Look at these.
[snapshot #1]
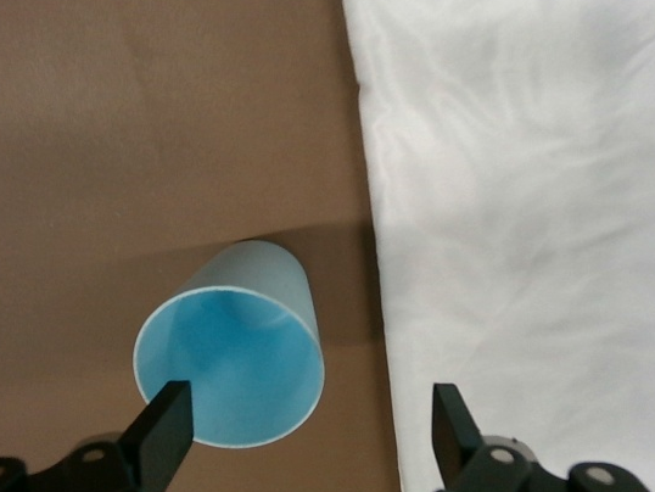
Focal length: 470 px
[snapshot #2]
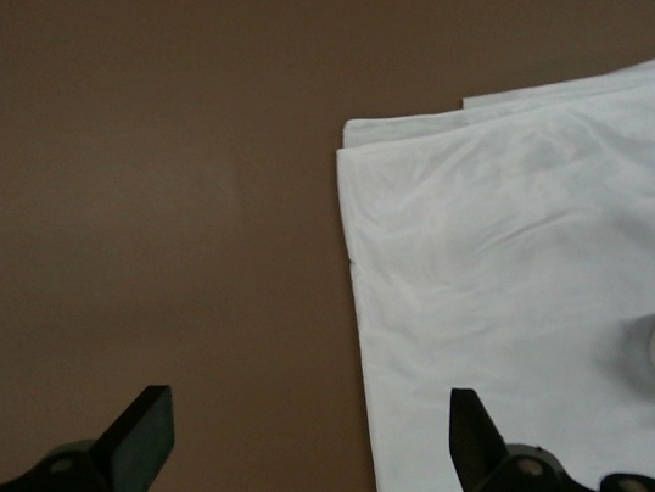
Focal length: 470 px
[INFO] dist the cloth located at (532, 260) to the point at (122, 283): 44.0 centimeters
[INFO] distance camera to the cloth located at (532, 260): 48.2 centimeters
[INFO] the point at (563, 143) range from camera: 46.3 centimeters
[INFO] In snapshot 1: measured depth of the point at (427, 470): 29.6 centimeters
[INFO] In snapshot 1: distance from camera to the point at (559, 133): 23.0 centimeters
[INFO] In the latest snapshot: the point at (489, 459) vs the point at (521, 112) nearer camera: The point at (489, 459)
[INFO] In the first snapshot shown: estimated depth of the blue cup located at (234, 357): 25.2 centimeters
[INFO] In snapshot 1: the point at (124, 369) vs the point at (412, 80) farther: The point at (124, 369)
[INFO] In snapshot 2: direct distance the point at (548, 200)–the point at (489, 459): 41.5 centimeters
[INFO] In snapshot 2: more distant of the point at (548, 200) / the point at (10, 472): The point at (10, 472)
